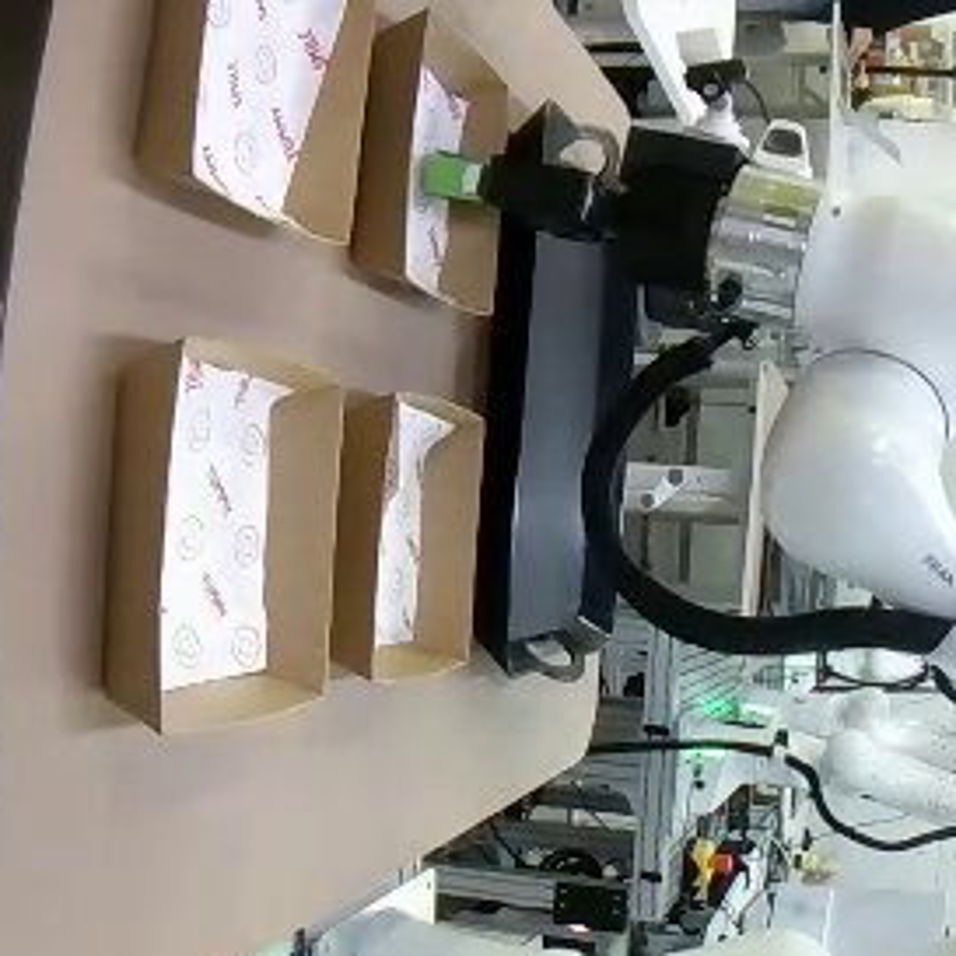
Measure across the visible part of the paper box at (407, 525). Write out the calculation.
Actual size ~ 15.4 cm
Endpoints: (398, 675), (415, 396)
Apparent size = sqrt((415 - 398)**2 + (675 - 396)**2) = 280 px
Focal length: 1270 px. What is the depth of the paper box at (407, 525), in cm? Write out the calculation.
Depth = focal length * actual size / apparent size = 1270 * 15.4 / 280 = 69.8 cm
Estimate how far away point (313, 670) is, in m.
0.57
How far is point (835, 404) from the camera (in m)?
0.67
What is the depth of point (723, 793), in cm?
275.8
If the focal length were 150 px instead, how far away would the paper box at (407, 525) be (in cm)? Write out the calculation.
Depth = focal length * actual size / apparent size = 150 * 15.4 / 280 = 8.2 cm
